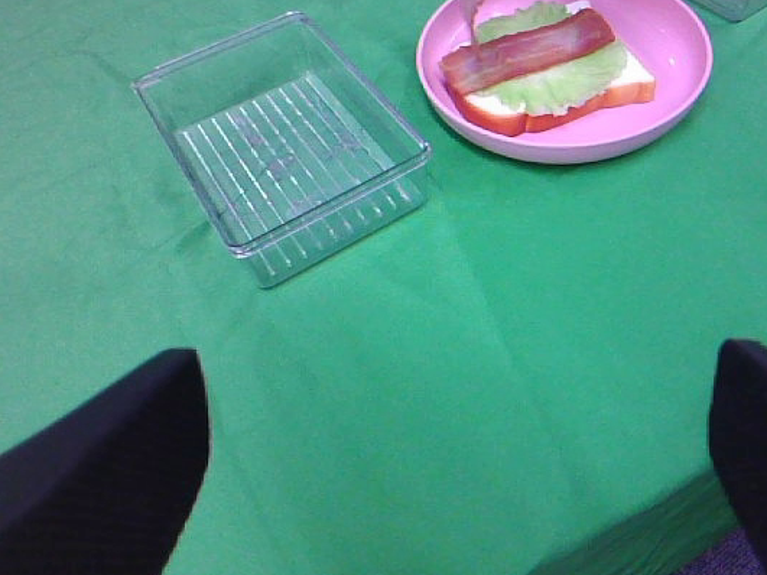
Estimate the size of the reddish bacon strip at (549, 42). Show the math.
Physical span ≈ 12.6 cm
Edge pixels: (445, 76), (608, 24)
Span in pixels = √((608 − 445)² + (76 − 24)²) = 171 px
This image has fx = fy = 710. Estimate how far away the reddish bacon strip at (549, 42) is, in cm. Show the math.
Distance from the camera = focal length × physical span ÷ span in pixels = 710 × 12.6 ÷ 171 = 52.3 cm
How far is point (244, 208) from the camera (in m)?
0.479
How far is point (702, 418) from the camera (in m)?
0.367
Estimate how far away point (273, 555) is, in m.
0.338
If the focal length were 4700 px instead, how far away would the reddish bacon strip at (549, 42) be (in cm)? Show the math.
Distance from the camera = focal length × physical span ÷ span in pixels = 4700 × 12.6 ÷ 171 = 346.3 cm
